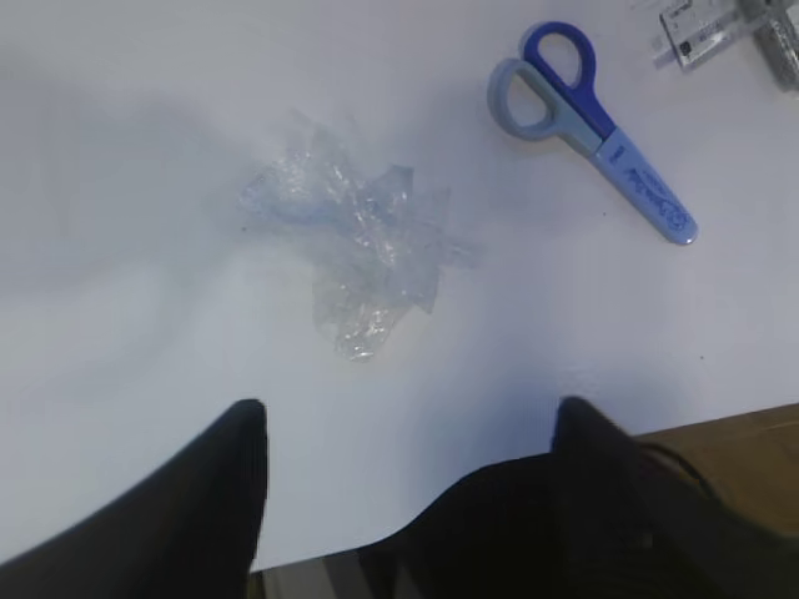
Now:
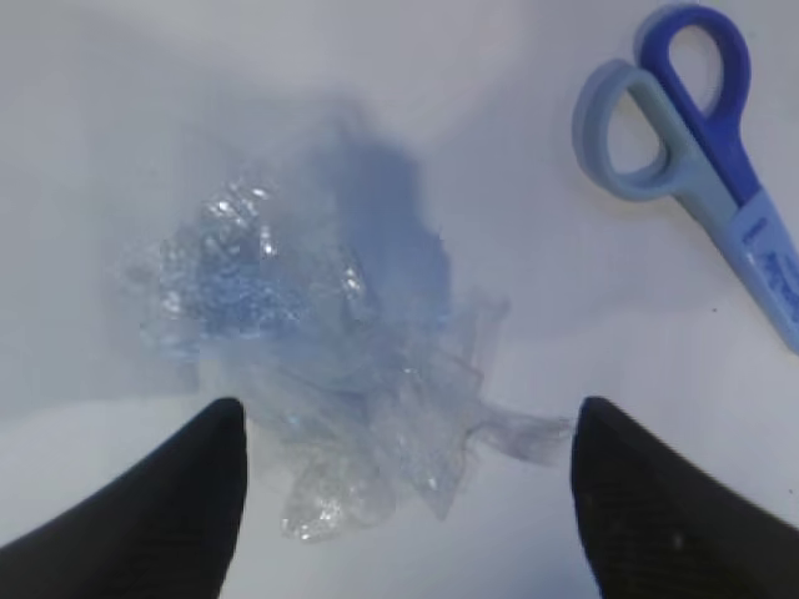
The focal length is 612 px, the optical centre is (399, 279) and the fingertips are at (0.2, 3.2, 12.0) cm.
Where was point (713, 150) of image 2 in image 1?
[579, 107]
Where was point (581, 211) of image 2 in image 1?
[500, 151]
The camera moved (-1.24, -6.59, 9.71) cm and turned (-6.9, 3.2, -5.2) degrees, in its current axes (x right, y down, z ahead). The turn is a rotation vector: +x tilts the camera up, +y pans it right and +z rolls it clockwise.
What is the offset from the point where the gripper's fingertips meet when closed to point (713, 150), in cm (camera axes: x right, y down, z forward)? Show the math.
Same point in image 1: (579, 107)
Lens distortion: small
Corrected for the turn = (579, 107) rotated by (6.9, -3.2, 5.2) degrees = (567, 44)
Parallax in x = 567 − 713 = -146 px
Pixels from centre = 567 − 399 = 168 px
Depth = (focal length × move right − pixels from centre × move ahead) ÷ parallax = (612 × (-1.24) − 168 × 9.71) ÷ (-146) = (-758.88 − 1631.28) ÷ (-146) = -2390.16 ÷ (-146) = 16.4 cm
Right of the camera = (x − centre x) × depth ÷ focal length = (713 − 399) × 16.4 ÷ 612 = 8.4 cm
Down from the camera = (y − centre y) × depth ÷ focal length = (150 − 279) × 16.4 ÷ 612 = -3.5 cm
From the fingertips = (right, down, depth) − fingertips = (8.4, -3.5, 16.4) − (0.2, 3.2, 12.0) = (8.2, -6.7, 4.4) cm
Is that point where the fingertips would close? no
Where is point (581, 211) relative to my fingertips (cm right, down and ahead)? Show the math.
Same point in image 1: (500, 151)
Lens distortion: small
Corrected for the turn = (500, 151) rotated by (6.9, -3.2, 5.2) degrees = (483, 82)
Parallax in y = 82 − 211 = -129 px
Pixels from centre = 82 − 279 = -197 px
Depth = (focal length × move down − pixels from centre × move ahead) ÷ parallax = (612 × (-6.59) − (-197) × 9.71) ÷ (-129) = (-4033.08 − (-1912.87)) ÷ (-129) = -2120.21 ÷ (-129) = 16.4 cm
Right of the camera = (x − centre x) × depth ÷ focal length = (581 − 399) × 16.4 ÷ 612 = 4.9 cm
Down from the camera = (y − centre y) × depth ÷ focal length = (211 − 279) × 16.4 ÷ 612 = -1.8 cm
From the fingertips = (right, down, depth) − fingertips = (4.9, -1.8, 16.4) − (0.2, 3.2, 12.0) = (4.7, -5.0, 4.4) cm
Is that point where the fingertips would close? no
